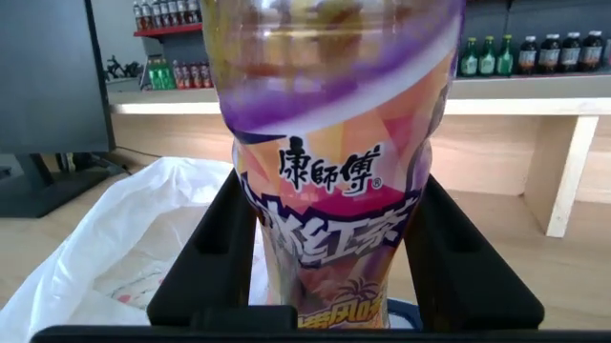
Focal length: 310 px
Operator: What is the depth value of the bottle @ (328, 181)? I need it in mm. Return JSON.
Robot: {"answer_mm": 74}
Operator: Depth estimate for point (166, 194), please. I need it in mm. Return JSON.
Robot: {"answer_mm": 471}
Operator: Tell me how far into the scene point (540, 124) sits, measured from the camera. I need it in mm. Return JSON.
Robot: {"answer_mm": 426}
Operator: how much farther is point (94, 95) compared to point (555, 246)
I need it in mm. Return JSON.
Robot: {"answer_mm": 171}
Operator: Is it more than 700 mm from the camera to point (122, 191)? Return JSON.
Robot: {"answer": false}
